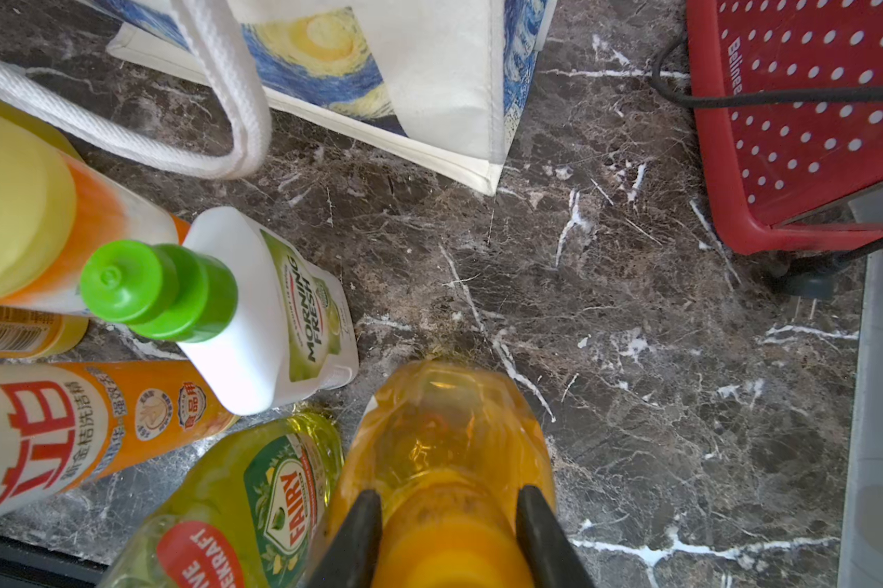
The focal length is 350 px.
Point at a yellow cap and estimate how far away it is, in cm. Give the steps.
Location: (470, 543)
Opposite edges: (379, 552), (521, 552)
Span in the image = 521 - 379 = 142 px
True span ≈ 3.0 cm
Distance from the camera = focal length × true span / span in the image = 350 × 3.0 / 142 = 7.4 cm
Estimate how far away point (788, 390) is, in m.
0.31
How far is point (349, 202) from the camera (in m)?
0.31
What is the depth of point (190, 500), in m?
0.14
